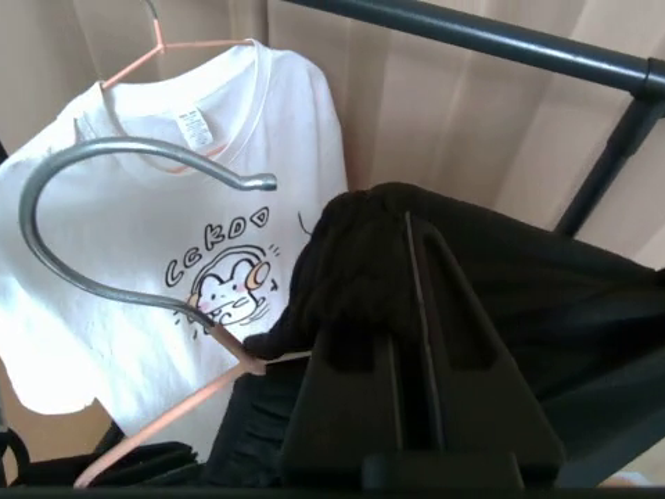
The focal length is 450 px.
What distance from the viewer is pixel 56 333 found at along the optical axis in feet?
1.73

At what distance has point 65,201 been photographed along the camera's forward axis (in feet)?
1.58

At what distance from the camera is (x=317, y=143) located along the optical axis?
70.0 centimetres

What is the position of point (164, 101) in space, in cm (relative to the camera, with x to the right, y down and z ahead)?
(-18.5, -16.3, 50.6)

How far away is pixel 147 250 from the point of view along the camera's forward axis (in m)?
0.58

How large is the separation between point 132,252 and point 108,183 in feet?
0.31

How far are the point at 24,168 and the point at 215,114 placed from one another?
22.0cm

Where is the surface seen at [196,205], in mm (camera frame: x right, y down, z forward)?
(-183, -59, 616)

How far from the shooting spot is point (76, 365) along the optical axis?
22.22 inches

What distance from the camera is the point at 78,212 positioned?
499mm

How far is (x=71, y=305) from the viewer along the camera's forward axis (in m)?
0.53

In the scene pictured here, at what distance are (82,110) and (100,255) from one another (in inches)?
7.09

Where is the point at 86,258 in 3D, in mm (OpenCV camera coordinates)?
(-281, 10, 528)

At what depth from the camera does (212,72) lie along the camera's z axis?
21.31 inches

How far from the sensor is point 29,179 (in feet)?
1.38
